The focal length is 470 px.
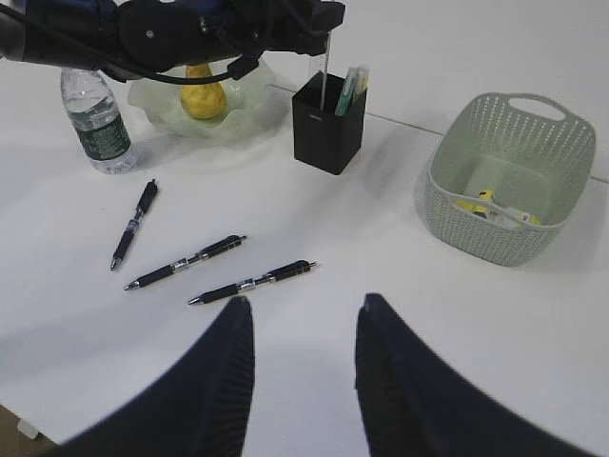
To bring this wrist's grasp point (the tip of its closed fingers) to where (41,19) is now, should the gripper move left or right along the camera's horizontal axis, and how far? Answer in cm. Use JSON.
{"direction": "left", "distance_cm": 19.8}

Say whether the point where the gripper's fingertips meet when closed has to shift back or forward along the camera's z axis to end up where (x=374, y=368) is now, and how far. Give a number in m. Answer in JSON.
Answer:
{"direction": "back", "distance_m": 0.024}

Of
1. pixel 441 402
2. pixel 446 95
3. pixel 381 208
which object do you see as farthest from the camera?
pixel 446 95

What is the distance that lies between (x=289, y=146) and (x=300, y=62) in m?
0.229

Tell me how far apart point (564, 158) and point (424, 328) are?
0.968 feet

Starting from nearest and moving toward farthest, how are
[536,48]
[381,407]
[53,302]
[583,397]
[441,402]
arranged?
[441,402], [381,407], [583,397], [53,302], [536,48]

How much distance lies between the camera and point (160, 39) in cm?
39.7

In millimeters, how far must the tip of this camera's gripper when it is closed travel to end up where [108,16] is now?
348

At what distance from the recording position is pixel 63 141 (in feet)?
2.311

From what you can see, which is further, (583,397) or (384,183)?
(384,183)

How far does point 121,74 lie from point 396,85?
0.495 metres

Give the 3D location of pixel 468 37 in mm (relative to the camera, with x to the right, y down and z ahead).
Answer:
(299, -317, 867)

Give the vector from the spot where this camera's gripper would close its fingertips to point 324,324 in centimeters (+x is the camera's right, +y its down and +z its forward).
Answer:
(2.1, 9.5, 37.2)

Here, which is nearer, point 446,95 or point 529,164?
point 529,164

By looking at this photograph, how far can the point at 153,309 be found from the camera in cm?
51.1

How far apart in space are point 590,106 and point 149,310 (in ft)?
2.279

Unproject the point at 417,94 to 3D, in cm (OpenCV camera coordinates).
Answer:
(18.1, -18.7, 76.1)

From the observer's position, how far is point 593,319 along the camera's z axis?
1.608 ft

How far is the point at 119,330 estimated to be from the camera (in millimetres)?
496

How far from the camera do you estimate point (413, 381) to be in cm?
7.8

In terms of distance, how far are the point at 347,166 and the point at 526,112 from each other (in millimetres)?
238

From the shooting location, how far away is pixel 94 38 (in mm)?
377

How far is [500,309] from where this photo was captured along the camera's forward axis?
501 mm

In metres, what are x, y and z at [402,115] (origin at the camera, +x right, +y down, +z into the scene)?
(0.149, -0.146, 0.727)

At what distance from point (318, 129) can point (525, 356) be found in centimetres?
34.7

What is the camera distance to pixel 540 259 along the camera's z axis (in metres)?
0.543

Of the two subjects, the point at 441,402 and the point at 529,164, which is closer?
the point at 441,402
